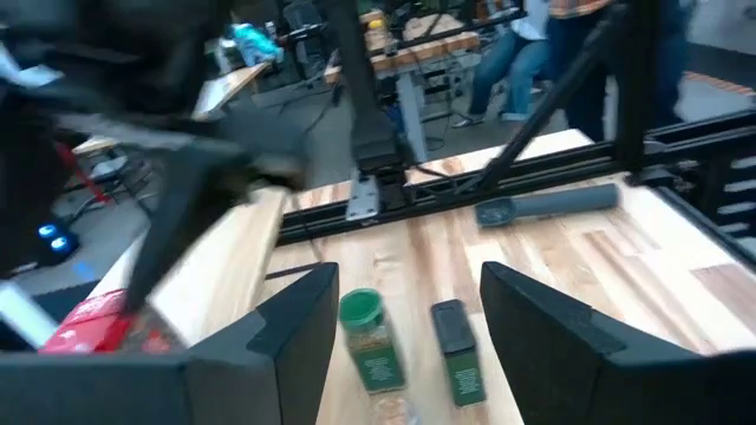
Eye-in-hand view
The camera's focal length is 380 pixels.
Input: How distant is the green-lidded jar @ (363,316) from the gripper fingertips? [inches]
Output: about 9.4 inches
